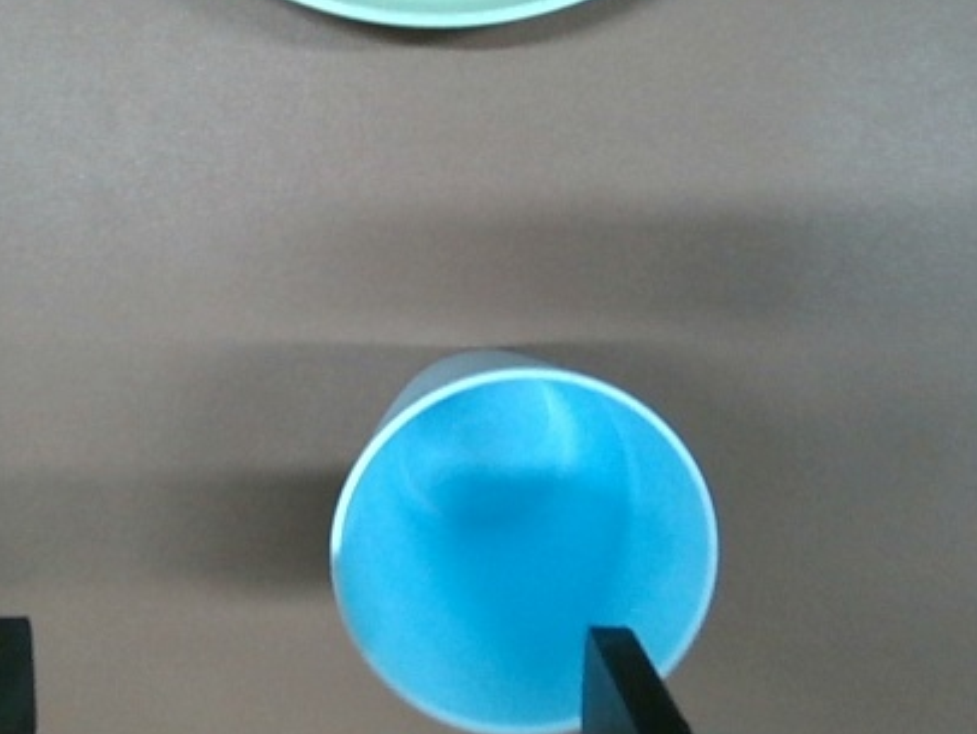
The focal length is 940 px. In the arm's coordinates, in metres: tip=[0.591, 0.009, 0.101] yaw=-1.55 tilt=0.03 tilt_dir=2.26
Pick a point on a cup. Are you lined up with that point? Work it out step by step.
Cup: pixel (523, 506)
Going straight down, the gripper lands at: (341, 498)
Offset right in the picture ~ 0.052 m
Offset up in the picture ~ -0.002 m
Picture right, in the arm's axes = (cos(yaw), sin(yaw)) = (cos(-1.55), sin(-1.55)) = (0.021, -1.000)
Picture up, in the arm's axes = (-sin(yaw), cos(yaw)) = (1.000, 0.021)
Move = offset right * picture right + offset up * picture up = 0.052 * (0.021, -1.000) + (-0.002) * (1.000, 0.021) = (-0.001, -0.052) m
Target = tip + move = (0.591, 0.009) + (-0.001, -0.052) = (0.590, -0.043) m
Distance to move = sqrt((-0.001)**2 + (-0.052)**2) = 0.052 m
Lined up (within 0.02 m)? 0.052 >= 0.02, so no
